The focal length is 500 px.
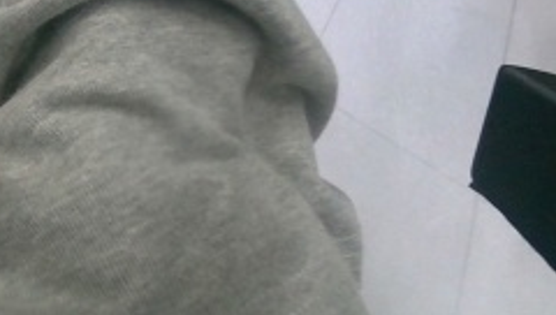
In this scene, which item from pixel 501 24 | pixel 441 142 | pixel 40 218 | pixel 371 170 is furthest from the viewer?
pixel 501 24

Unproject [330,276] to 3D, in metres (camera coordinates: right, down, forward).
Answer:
(0.012, 0.028, 0.123)

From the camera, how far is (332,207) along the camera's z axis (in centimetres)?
15.9

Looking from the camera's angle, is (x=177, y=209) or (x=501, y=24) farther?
(x=501, y=24)

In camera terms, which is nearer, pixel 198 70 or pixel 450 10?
pixel 198 70

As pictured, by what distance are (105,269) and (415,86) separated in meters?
0.20

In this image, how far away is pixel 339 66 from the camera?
23.5 centimetres

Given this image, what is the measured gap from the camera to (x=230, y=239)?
0.342 ft

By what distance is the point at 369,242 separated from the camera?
0.20 meters

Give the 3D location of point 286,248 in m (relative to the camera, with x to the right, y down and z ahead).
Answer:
(0.001, 0.021, 0.117)

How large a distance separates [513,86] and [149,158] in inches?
2.59

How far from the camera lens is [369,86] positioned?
237mm

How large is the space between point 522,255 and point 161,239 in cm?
18.7

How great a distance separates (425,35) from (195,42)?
0.18 meters

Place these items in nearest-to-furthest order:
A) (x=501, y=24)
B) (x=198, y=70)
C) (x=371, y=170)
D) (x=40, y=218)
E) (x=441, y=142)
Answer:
(x=40, y=218)
(x=198, y=70)
(x=371, y=170)
(x=441, y=142)
(x=501, y=24)

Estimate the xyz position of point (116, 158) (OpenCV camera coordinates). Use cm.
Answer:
(-3.0, 0.0, 9.2)

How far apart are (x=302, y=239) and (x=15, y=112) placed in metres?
0.07

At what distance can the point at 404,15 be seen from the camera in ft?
0.89

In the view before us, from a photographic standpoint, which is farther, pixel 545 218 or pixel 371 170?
pixel 371 170

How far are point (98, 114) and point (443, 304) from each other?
158mm

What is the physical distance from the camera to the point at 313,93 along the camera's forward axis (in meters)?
0.16

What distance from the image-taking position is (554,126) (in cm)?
8.4

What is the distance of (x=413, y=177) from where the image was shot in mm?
224
